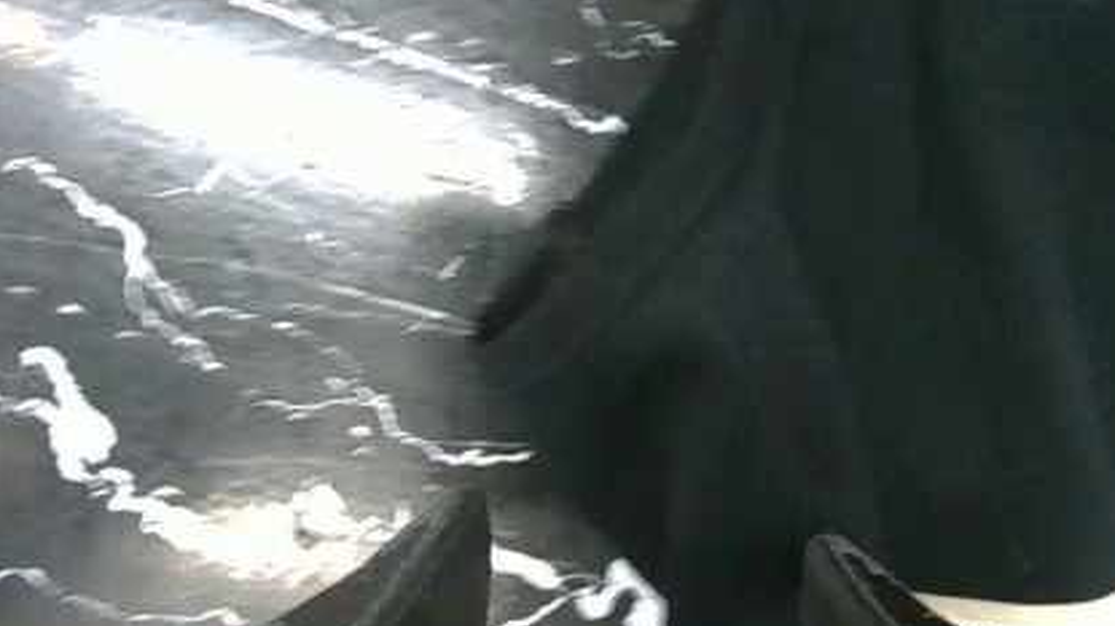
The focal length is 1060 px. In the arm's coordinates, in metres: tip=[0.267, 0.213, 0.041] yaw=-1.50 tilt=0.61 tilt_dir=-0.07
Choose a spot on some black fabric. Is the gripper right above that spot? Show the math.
Black fabric: pixel (1041, 218)
Where the gripper would land: (623, 499)
Error right in the image: about 0.062 m
Error up in the image: about 0.044 m
Image right, in the arm's axes = (cos(yaw), sin(yaw)) = (cos(-1.50), sin(-1.50)) = (0.071, -0.997)
Image up, in the arm's axes = (-sin(yaw), cos(yaw)) = (0.997, 0.071)
Move = error right * image right + error up * image up = 0.062 * (0.071, -0.997) + 0.044 * (0.997, 0.071) = (0.048, -0.059) m
Goal = tip + move = (0.267, 0.213) + (0.048, -0.059) = (0.315, 0.154) m
Distance to move = sqrt(0.048^2 + (-0.059)^2) = 0.076 m
Lined up (within 0.02 m)? 0.076 >= 0.02, so no
